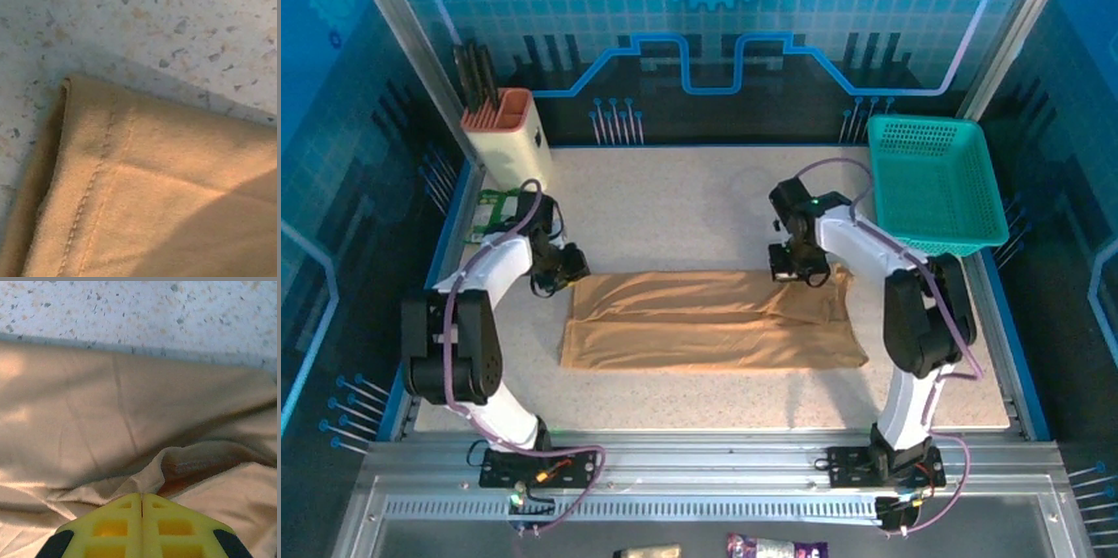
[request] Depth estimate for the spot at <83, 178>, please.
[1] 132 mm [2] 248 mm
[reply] 1
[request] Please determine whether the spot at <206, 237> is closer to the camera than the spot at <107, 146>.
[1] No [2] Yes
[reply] 1
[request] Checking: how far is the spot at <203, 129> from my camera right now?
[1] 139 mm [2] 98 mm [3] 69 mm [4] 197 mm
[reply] 1
